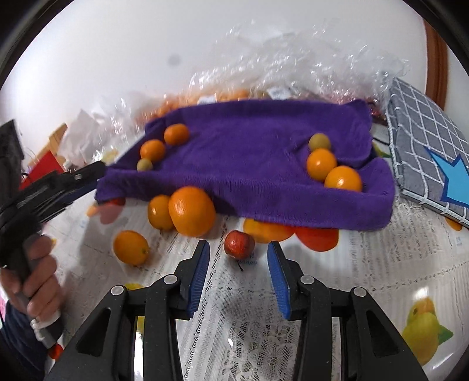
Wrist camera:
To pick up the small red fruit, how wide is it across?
2.2 cm.
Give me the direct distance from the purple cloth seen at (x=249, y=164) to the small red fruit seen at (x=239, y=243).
11.0 cm.
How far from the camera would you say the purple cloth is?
20.7 cm.
